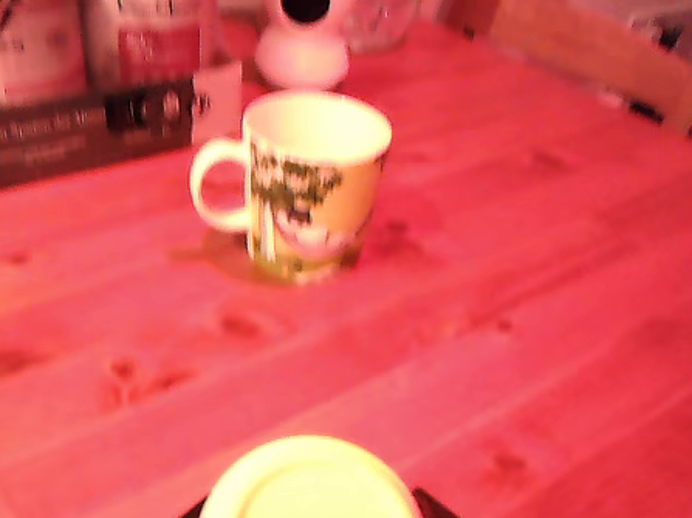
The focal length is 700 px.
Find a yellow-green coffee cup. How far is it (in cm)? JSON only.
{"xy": [285, 224], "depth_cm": 36.6}
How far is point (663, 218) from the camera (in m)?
0.494
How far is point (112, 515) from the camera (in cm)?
27.8
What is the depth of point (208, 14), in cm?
44.8
